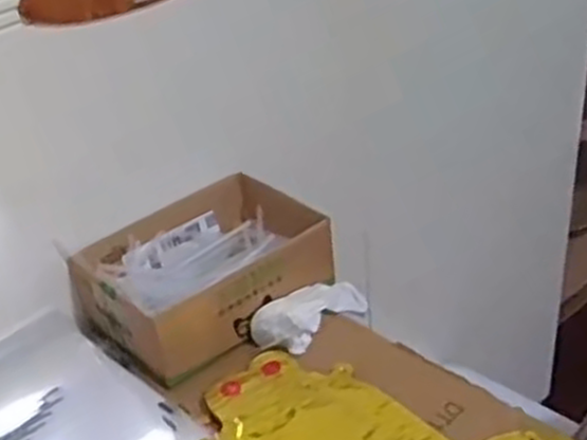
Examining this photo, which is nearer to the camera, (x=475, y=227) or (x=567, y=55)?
(x=567, y=55)

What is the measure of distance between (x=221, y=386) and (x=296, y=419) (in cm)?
6.8

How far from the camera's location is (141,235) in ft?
2.40

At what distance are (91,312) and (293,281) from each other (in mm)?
174

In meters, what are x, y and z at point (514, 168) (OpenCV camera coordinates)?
(0.367, -0.085, 1.377)

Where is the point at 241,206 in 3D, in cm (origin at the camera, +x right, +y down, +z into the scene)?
(-4.9, -1.3, 79.0)

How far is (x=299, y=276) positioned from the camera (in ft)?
2.31

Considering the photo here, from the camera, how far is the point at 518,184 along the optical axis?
1.39 m

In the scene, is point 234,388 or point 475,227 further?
point 475,227

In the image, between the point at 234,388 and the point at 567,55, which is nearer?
the point at 234,388

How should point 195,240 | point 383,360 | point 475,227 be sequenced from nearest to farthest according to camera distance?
point 383,360, point 195,240, point 475,227

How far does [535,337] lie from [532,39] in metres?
0.53

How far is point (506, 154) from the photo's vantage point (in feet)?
4.50

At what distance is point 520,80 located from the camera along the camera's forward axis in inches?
51.49

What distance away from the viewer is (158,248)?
744mm

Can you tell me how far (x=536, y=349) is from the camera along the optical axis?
1478 millimetres

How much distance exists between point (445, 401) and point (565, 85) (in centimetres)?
81.8

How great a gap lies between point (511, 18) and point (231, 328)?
802mm

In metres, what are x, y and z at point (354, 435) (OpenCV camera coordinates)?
(0.044, 0.153, 0.592)

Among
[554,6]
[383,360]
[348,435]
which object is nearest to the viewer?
[348,435]

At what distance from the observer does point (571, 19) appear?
123.0cm

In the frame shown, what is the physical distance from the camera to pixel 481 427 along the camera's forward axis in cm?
59.3

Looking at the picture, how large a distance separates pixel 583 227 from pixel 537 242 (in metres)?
0.34
